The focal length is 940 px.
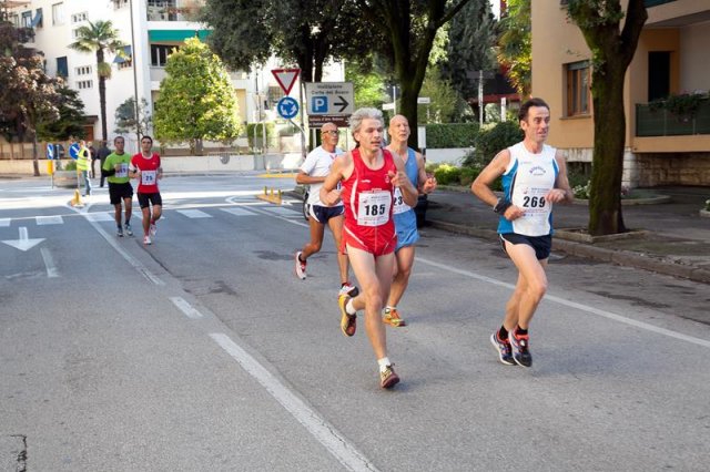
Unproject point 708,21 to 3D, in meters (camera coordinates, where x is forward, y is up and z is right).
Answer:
(23.48, 5.36, 8.82)

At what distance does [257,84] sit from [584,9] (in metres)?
52.3

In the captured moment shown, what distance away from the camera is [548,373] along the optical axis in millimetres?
6719

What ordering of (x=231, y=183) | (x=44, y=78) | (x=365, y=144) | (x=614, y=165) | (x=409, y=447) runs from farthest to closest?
1. (x=44, y=78)
2. (x=231, y=183)
3. (x=614, y=165)
4. (x=365, y=144)
5. (x=409, y=447)

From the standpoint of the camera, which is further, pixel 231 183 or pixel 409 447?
pixel 231 183

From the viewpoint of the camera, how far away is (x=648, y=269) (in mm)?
12312

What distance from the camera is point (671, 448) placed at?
16.5ft

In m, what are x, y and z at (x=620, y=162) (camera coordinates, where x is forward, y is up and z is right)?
(14.55, 1.14, 4.11)

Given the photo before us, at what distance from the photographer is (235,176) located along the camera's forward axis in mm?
49312

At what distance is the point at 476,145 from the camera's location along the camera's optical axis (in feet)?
96.8

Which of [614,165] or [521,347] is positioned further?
[614,165]

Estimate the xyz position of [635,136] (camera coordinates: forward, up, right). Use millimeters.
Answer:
(24391, 2574, 7263)

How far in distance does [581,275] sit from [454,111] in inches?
1910

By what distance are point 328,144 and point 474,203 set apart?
12.7 m

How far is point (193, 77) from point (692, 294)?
47712mm

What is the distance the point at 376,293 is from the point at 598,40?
941cm

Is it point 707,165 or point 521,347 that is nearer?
point 521,347

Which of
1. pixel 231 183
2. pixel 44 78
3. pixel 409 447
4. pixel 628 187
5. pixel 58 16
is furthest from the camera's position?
pixel 58 16

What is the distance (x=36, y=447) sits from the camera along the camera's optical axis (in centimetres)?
529

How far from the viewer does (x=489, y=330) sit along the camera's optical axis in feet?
27.3

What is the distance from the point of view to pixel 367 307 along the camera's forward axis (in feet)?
20.7

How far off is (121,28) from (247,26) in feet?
129

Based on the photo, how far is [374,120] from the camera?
6.44m
